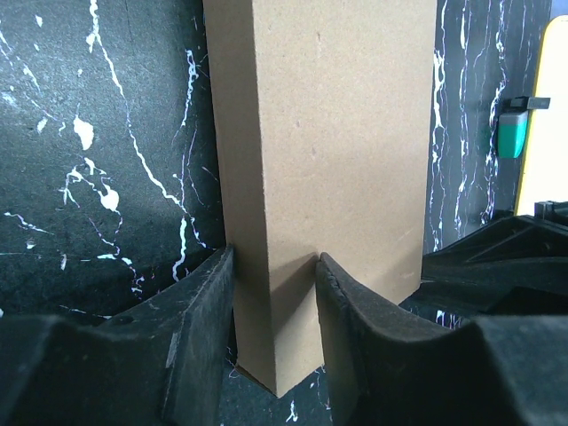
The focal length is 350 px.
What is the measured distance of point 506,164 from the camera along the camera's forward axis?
0.456 m

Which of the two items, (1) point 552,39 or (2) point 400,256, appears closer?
(2) point 400,256

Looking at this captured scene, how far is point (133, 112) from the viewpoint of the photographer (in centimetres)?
11.5

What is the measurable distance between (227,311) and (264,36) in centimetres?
9.4

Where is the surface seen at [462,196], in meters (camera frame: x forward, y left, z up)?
(0.354, -0.190, 0.019)

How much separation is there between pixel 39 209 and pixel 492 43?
1.365 ft

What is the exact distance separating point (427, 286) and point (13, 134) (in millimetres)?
229

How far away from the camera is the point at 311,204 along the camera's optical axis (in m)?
0.138

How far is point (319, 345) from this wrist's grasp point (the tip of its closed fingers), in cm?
4.5

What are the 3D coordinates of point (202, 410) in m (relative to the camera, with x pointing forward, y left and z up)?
(0.087, 0.019, -0.049)

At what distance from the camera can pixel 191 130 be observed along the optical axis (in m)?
0.131

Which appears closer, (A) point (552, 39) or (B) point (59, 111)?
(B) point (59, 111)

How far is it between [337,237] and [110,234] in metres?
0.090

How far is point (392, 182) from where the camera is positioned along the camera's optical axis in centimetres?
17.9

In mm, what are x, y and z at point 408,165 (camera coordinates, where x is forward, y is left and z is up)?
(189, -71, 27)

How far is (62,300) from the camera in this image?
108mm

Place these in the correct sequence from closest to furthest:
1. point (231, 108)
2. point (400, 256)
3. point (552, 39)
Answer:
point (231, 108) → point (400, 256) → point (552, 39)

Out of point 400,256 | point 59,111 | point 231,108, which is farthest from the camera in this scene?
point 400,256

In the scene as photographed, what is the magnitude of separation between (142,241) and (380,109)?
0.118 meters

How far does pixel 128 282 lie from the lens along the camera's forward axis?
0.123 m

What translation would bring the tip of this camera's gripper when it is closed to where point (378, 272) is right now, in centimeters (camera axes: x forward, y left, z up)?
(3.4, -5.5, -1.1)

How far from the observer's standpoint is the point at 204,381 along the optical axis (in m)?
0.088

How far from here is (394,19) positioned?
15.8 centimetres

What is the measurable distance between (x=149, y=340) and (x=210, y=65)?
10.4cm

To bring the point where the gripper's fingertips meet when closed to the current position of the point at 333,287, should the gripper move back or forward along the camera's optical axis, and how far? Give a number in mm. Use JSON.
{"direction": "back", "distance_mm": 48}

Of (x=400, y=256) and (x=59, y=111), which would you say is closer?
(x=59, y=111)

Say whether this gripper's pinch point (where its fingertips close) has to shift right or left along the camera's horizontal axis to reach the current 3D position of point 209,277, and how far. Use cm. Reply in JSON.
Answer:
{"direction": "left", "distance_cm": 1.9}
